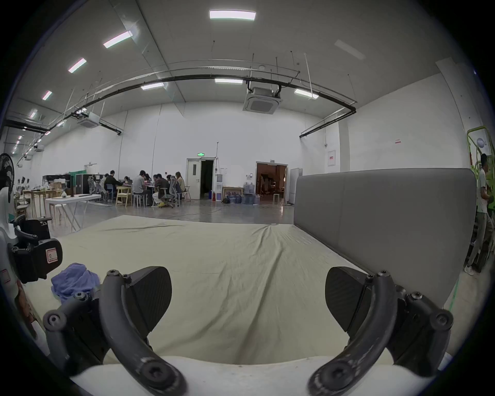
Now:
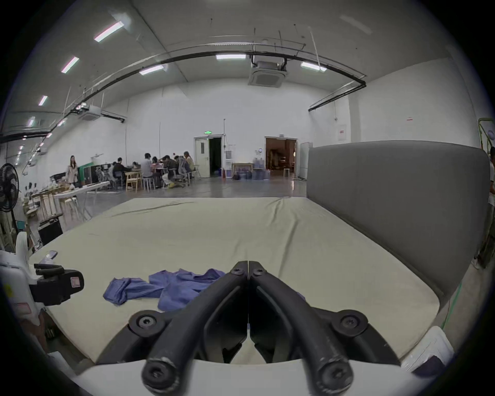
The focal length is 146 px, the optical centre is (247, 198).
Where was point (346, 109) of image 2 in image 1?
[336, 135]
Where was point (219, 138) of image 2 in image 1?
[211, 161]
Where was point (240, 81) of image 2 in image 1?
[236, 105]
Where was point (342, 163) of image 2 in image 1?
[328, 192]
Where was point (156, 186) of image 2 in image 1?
[146, 203]
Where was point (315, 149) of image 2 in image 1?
[302, 178]
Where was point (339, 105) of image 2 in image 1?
[330, 131]
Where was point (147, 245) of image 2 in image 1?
[135, 265]
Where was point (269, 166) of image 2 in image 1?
[258, 191]
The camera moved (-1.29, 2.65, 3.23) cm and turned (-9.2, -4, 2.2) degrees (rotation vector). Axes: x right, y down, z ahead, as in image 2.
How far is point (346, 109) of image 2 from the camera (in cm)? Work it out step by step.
Same point in image 1: (336, 135)
Lens distortion: too large to triangulate
Depth: about 546.1 cm
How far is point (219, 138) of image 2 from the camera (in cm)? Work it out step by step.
Same point in image 1: (211, 161)
Lens distortion: small
With the camera's turn undone = (211, 161) rotated by (9.2, 4, -2.2) degrees = (218, 137)
Parallax in x = 218 - 219 = -1 px, too small to triangulate
Depth: about 692.6 cm
